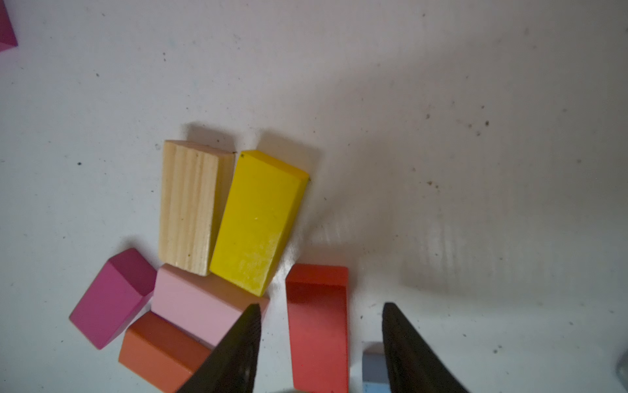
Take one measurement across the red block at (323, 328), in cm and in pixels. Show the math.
Physical size ≈ 3.1 cm
Edge pixels: (288, 328), (348, 328)
Apparent size = 348 − 288 = 60 px
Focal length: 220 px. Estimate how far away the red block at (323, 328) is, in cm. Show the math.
Distance from the camera = focal length × physical size / apparent size = 220 × 3.1 / 60 = 11.4 cm
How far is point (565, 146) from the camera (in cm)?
8.9
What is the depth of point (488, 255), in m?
0.102
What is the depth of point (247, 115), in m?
0.107
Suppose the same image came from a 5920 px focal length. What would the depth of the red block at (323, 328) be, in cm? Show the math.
Distance from the camera = focal length × physical size / apparent size = 5920 × 3.1 / 60 = 305.9 cm
